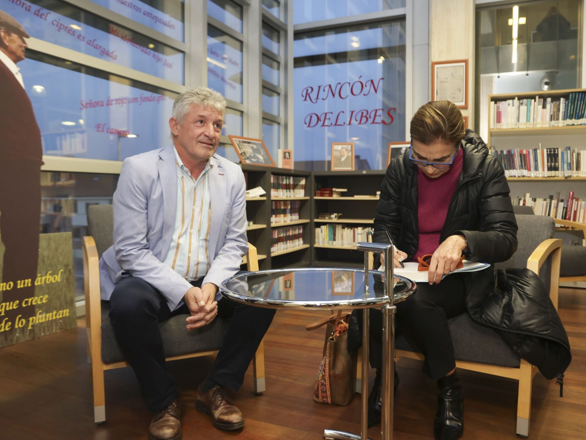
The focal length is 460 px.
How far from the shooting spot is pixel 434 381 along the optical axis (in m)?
2.20

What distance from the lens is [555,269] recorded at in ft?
6.72

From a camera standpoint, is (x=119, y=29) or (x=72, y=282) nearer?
(x=72, y=282)

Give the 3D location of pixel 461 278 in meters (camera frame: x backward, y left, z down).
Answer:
(-1.82, -0.66, 0.23)

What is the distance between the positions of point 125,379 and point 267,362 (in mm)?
699

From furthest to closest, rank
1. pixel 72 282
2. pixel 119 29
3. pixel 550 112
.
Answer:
pixel 550 112 > pixel 119 29 > pixel 72 282

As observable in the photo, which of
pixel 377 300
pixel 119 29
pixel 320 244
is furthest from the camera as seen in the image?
pixel 320 244

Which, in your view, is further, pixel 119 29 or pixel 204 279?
pixel 119 29

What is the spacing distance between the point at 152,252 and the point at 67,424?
721 mm

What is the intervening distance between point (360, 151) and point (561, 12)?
2.52m

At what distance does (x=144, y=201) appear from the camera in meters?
1.90

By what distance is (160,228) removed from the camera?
6.35ft

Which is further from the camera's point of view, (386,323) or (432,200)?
(432,200)

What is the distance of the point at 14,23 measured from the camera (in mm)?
2757

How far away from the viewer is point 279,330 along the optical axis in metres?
3.02

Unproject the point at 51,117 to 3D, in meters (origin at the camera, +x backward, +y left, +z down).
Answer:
(-3.08, 1.60, -0.68)

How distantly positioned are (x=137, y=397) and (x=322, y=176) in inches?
148

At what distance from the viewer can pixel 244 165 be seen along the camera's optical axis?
3.98 m

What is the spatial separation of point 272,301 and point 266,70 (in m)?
4.97

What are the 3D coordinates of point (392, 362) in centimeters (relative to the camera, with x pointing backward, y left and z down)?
(-123, -27, 38)

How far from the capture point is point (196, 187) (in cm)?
202

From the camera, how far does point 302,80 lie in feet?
19.6

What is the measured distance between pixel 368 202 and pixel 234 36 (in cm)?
238
